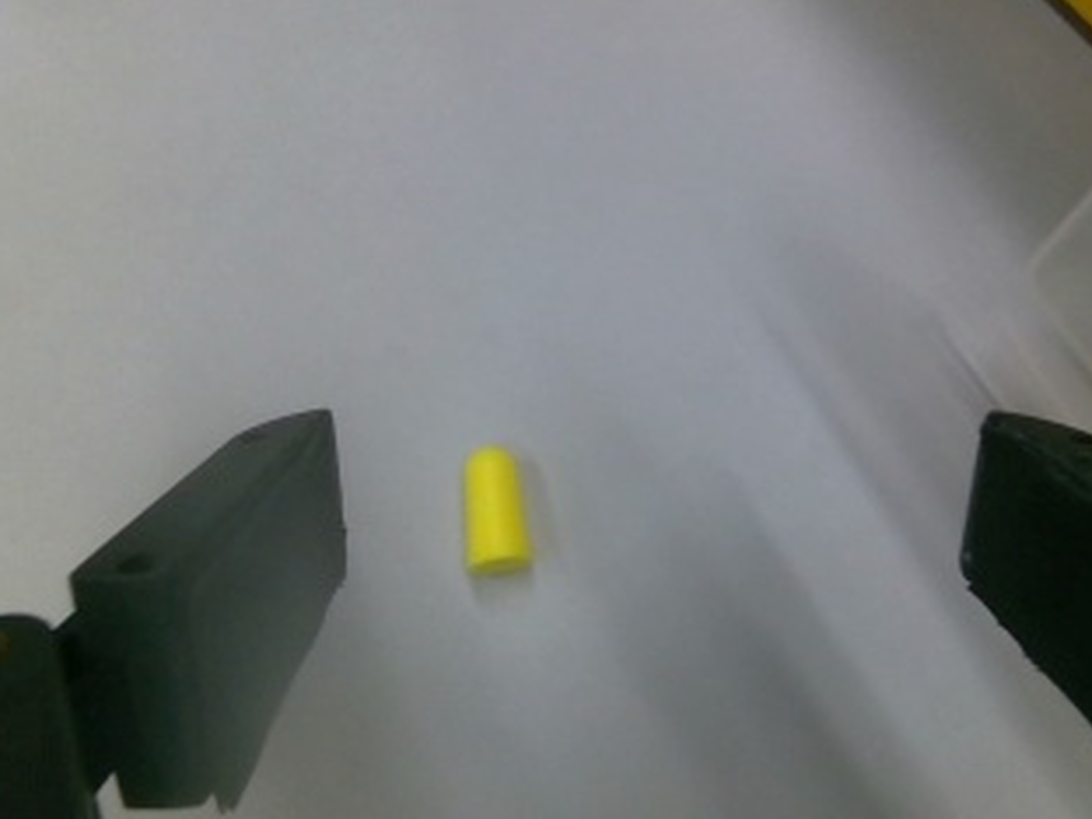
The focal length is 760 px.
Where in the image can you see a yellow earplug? column 495, row 509
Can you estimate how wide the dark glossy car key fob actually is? I don't see a dark glossy car key fob.
